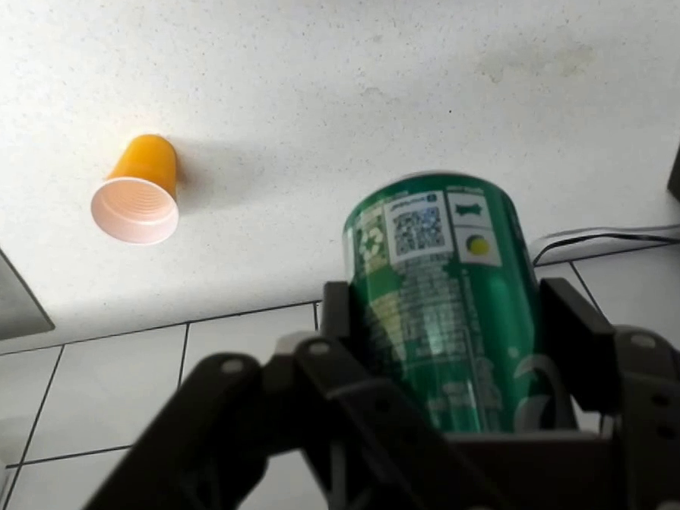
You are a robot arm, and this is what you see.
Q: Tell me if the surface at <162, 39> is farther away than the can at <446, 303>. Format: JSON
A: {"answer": true}
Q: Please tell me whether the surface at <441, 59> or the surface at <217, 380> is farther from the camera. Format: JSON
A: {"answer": "surface at <441, 59>"}
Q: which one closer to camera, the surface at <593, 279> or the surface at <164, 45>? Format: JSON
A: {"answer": "surface at <164, 45>"}
